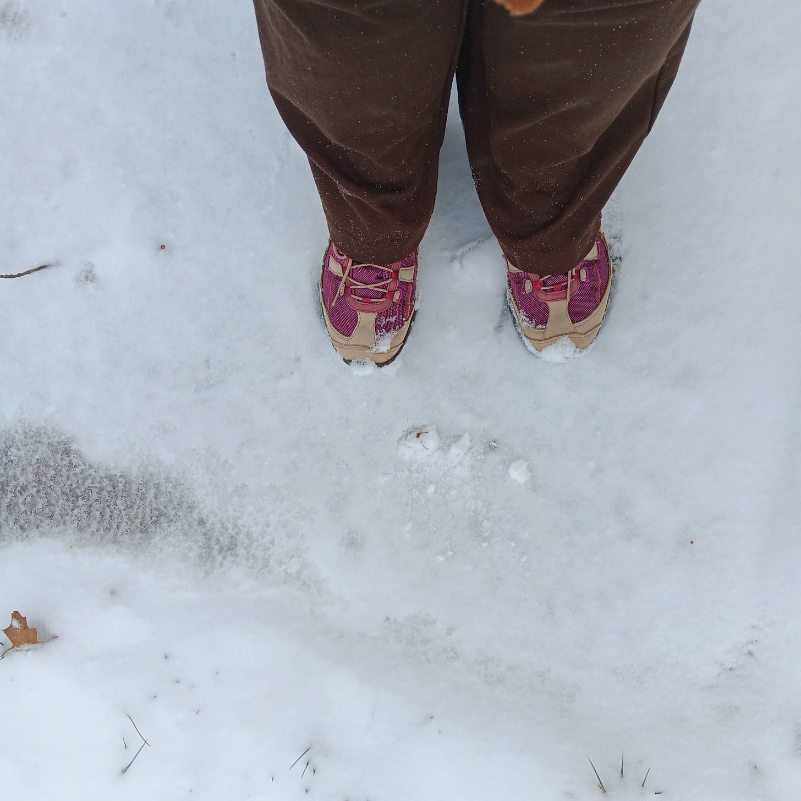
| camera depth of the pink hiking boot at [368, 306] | 79.6 cm |
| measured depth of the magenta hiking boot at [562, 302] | 79.5 cm |
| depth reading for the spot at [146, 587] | 85.7 cm |
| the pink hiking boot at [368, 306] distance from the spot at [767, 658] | 55.0 cm |
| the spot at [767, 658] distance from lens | 82.6 cm |
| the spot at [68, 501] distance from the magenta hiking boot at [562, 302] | 56.7 cm |
